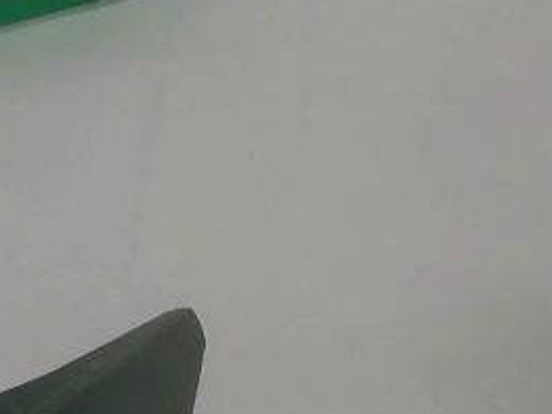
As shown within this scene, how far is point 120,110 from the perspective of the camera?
641 millimetres

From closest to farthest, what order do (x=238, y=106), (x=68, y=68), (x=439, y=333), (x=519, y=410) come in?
(x=519, y=410)
(x=439, y=333)
(x=238, y=106)
(x=68, y=68)

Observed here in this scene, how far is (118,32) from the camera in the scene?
2.259 feet

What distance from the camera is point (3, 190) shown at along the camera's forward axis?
660 mm

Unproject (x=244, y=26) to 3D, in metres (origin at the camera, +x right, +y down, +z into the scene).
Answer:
(-0.020, -0.134, 0.621)

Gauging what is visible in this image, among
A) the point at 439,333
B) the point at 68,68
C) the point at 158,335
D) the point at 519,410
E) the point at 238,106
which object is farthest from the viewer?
the point at 68,68

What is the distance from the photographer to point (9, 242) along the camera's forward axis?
62.6 cm

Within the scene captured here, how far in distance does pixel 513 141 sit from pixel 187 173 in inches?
8.91

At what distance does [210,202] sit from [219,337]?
0.327 ft

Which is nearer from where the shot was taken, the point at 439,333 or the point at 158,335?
the point at 158,335

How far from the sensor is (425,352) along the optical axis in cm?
41.3

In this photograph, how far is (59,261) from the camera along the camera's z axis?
59.1 cm

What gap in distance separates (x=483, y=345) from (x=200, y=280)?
0.191m

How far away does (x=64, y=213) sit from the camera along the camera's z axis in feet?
2.012

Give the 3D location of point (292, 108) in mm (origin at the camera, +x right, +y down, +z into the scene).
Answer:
(13, -67, 557)

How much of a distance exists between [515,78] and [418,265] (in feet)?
0.446

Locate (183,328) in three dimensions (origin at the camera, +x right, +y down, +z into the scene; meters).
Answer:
(-0.015, 0.021, 0.148)

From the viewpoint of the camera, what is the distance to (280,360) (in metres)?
0.457

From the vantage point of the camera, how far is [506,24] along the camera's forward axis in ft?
1.662

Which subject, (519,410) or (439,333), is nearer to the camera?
(519,410)

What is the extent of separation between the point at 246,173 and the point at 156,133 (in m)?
0.095

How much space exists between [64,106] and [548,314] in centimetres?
43.1

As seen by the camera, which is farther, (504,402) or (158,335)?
(504,402)
